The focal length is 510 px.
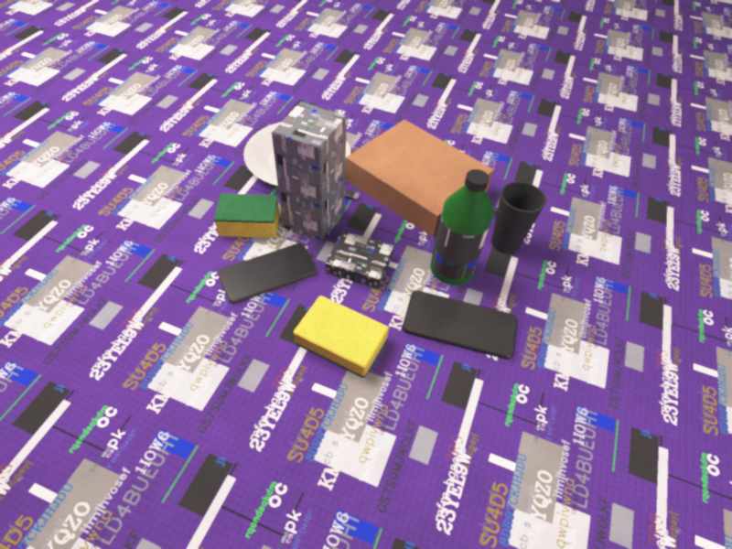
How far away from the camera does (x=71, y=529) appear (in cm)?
55.0

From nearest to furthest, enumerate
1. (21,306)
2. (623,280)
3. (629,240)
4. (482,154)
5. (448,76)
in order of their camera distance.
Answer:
(21,306) < (623,280) < (629,240) < (482,154) < (448,76)

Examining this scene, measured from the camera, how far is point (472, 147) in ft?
3.288

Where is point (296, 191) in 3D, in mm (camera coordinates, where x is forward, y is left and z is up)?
(762, 105, 125)

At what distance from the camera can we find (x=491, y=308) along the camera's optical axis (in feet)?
2.461

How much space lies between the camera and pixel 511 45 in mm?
1269

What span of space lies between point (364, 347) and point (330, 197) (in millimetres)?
251

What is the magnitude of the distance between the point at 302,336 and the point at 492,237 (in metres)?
0.361

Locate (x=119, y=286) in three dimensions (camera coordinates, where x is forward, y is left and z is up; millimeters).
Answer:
(754, 368, -18)

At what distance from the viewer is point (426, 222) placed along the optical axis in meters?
0.833

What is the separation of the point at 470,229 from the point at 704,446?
403 mm

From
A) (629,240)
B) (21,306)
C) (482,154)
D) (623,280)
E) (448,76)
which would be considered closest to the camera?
(21,306)

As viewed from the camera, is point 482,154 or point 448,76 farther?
point 448,76

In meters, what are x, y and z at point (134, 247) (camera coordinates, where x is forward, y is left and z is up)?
(0.803, 0.367, 0.043)

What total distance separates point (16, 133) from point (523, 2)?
1305 mm

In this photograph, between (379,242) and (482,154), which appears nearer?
(379,242)

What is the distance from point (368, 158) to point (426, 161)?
10.3 cm

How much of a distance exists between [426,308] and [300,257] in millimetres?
213

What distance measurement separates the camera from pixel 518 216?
2.469ft

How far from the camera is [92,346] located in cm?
69.0

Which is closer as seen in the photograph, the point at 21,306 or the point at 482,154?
the point at 21,306

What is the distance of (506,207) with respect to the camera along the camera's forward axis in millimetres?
755

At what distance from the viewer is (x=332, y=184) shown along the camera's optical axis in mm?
773
